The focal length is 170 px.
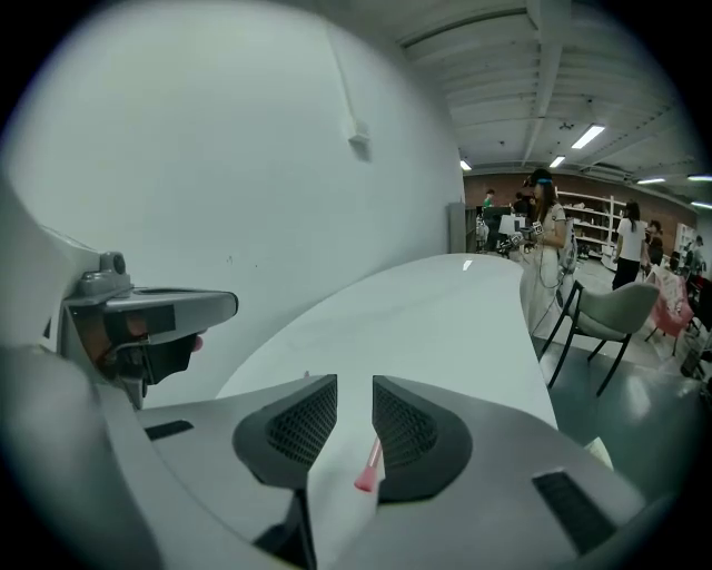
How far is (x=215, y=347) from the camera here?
13.71 inches

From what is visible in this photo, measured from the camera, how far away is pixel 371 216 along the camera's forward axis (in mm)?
646

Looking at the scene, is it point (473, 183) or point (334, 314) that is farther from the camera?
point (473, 183)

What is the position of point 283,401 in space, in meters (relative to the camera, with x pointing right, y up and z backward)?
(-0.033, -0.052, -0.069)

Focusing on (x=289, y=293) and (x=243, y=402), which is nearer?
(x=243, y=402)

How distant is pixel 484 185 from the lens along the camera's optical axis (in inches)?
135.06

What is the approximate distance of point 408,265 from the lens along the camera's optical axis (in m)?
0.737

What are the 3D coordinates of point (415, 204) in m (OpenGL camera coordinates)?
(0.363, 0.505, -0.871)

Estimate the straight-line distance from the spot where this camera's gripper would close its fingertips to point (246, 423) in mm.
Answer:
67

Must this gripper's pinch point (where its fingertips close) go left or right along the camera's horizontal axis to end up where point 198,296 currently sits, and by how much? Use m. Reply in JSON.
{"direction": "left", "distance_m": 0.110}

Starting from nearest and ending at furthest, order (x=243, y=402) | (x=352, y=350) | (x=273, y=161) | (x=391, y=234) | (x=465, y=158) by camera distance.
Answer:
(x=243, y=402) < (x=352, y=350) < (x=273, y=161) < (x=391, y=234) < (x=465, y=158)

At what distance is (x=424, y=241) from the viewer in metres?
1.010

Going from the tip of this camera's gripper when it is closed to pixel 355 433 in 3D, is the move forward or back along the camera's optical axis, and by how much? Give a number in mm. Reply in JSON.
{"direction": "forward", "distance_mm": 69}

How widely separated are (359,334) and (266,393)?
0.968 ft

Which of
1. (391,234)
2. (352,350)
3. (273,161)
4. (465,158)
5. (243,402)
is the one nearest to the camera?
(243,402)

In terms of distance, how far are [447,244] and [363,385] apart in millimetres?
1510

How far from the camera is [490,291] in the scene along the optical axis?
411 millimetres

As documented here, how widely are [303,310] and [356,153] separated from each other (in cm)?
60.9

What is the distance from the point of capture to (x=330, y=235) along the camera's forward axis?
1.762ft

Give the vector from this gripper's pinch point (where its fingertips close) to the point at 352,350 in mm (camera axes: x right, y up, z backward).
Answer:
(7, -59, -213)

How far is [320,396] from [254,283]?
399 millimetres

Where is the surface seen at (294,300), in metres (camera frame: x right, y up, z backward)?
(-0.172, -0.023, -0.488)

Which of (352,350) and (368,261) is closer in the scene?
(352,350)

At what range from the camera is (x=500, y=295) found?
0.378 metres

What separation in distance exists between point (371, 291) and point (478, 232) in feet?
6.500

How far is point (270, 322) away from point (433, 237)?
1.144 meters

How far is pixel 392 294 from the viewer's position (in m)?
0.502
